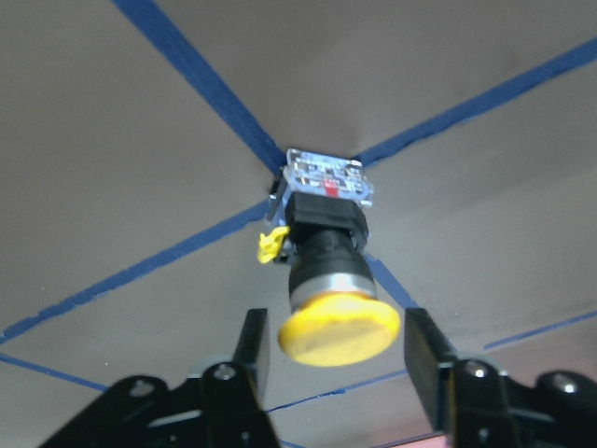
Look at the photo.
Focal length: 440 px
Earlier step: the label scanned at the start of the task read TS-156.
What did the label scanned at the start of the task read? TS-156
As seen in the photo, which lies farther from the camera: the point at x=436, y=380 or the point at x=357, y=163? point at x=357, y=163
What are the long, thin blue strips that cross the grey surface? Strips of blue tape
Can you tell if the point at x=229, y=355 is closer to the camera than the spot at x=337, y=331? No
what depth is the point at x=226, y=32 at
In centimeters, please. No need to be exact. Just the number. 16
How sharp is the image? The image is somewhat soft and blurry, with little fine detail.
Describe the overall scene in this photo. A wrist or hand-held gripper's dark fingers reach in from the bottom edge over a grey surface marked with crossing blue lines. Between and beyond the fingers is an upright device with a round yellow top, a black body and a pale, bluish part with a red mark at its far end.
